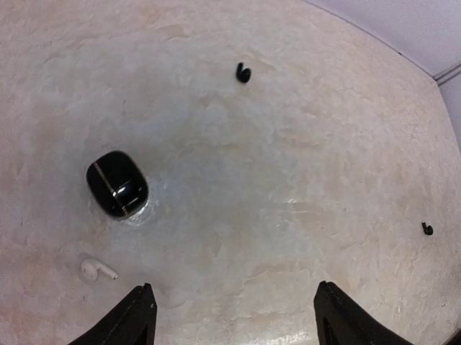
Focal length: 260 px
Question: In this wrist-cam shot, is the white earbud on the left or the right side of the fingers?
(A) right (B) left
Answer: B

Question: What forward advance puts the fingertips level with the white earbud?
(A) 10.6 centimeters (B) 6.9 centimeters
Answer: B

